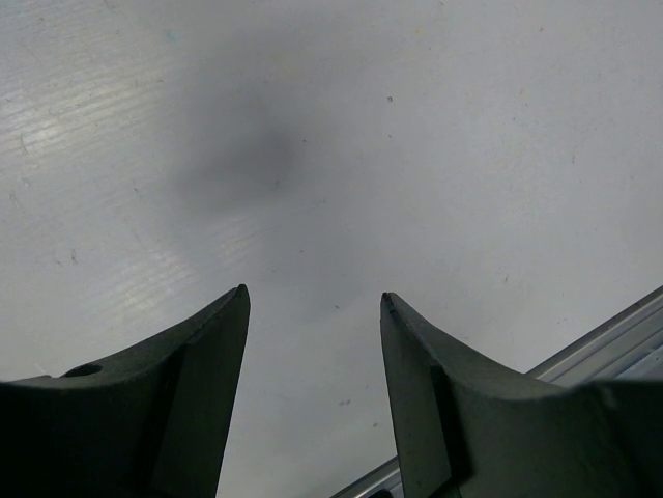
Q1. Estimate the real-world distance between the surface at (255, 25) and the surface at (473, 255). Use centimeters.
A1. 22.0 cm

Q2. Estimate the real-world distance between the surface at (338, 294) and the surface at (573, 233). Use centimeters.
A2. 21.7 cm

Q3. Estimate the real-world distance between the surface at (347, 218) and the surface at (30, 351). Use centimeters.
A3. 20.2 cm

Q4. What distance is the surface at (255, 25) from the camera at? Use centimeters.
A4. 21.6 cm

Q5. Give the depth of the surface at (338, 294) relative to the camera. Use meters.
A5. 0.284 m

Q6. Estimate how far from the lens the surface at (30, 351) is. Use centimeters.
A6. 22.7 cm

